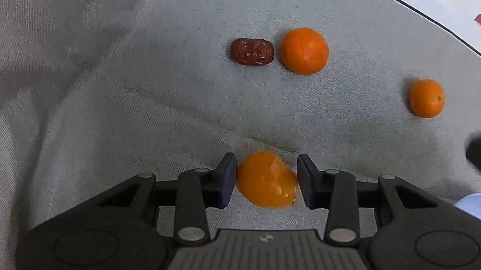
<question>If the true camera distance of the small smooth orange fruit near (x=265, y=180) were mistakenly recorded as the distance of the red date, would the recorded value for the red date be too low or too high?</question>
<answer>too low</answer>
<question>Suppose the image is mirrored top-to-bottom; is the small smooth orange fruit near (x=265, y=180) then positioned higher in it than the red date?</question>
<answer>yes</answer>
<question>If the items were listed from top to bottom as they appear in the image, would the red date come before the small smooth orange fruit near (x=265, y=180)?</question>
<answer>yes</answer>
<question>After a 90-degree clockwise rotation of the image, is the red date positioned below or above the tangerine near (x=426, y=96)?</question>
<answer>above</answer>
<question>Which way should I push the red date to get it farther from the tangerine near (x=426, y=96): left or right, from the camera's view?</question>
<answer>left</answer>
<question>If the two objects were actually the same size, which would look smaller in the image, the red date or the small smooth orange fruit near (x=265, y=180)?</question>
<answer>the red date</answer>
